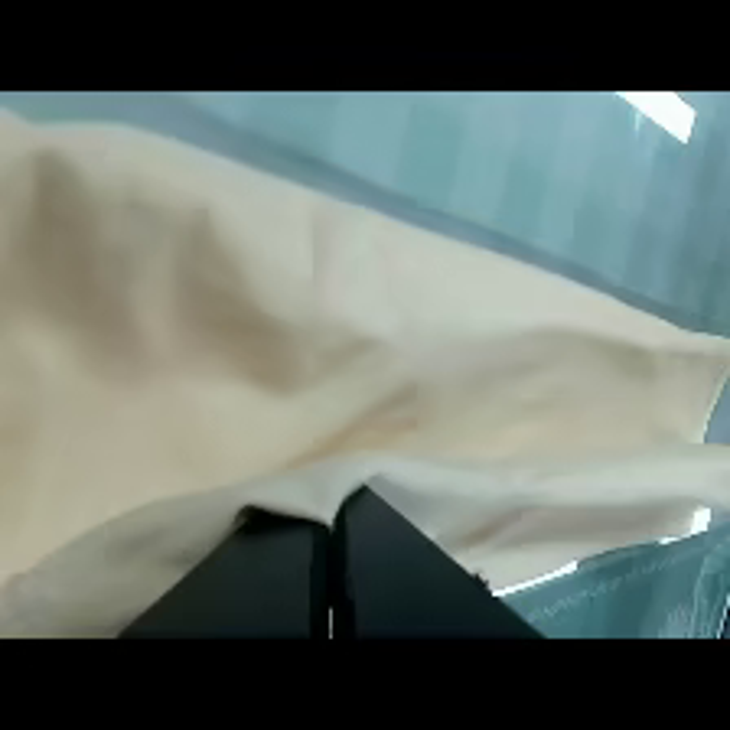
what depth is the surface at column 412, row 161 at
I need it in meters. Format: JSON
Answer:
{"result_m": 0.313}
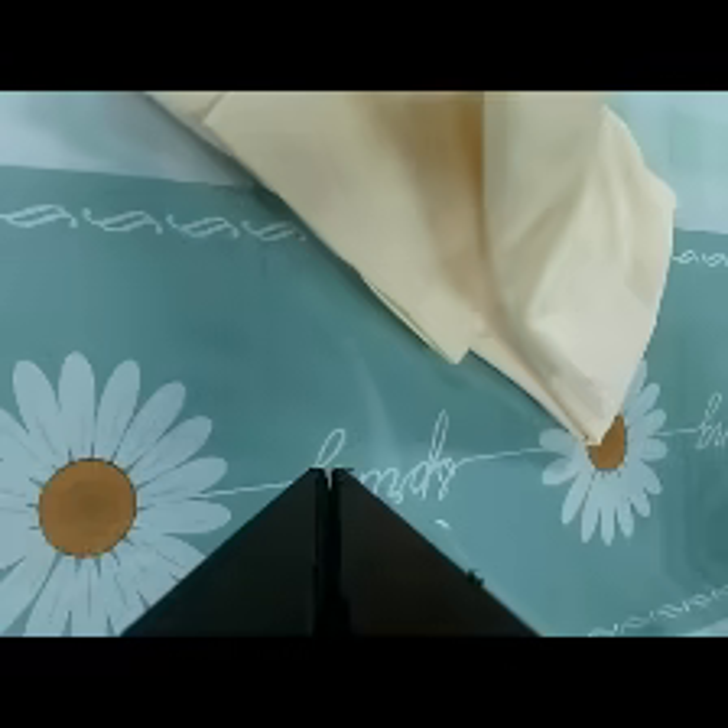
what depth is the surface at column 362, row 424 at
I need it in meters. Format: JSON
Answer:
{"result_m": 0.378}
